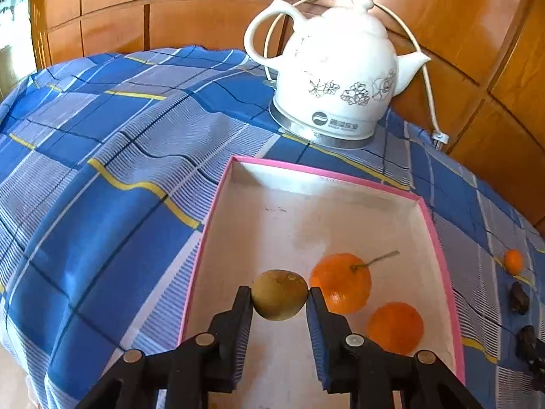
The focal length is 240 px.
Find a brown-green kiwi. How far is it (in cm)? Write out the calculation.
Position in the image: (279, 294)
Edge pixels: (252, 295), (306, 295)
Size in pixels = 306 - 252 = 54 px
Real size ≈ 2.5 cm
Distance = focal length · real size / size in pixels = 240 · 2.5 / 54 = 11.1 cm
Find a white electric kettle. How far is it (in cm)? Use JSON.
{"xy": [335, 74], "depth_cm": 20.9}
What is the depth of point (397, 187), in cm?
25.2
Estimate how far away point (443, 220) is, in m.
0.245
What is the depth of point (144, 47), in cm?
43.1
